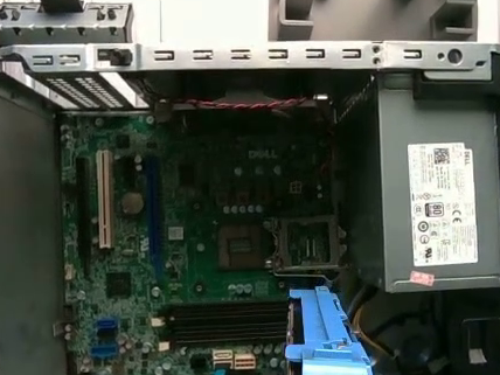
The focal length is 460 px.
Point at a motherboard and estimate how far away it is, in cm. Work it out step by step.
Position in the image: (200, 212)
Edge pixels: (65, 246), (340, 240)
Size in the image = √((340 - 65)² + (246 - 240)²) = 275 px
Real size ≈ 24.4 cm
Distance from the camera = focal length · real size / size in the image = 460 · 24.4 / 275 = 40.8 cm
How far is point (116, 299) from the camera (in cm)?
41.2
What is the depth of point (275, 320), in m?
0.42
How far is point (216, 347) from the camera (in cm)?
41.7
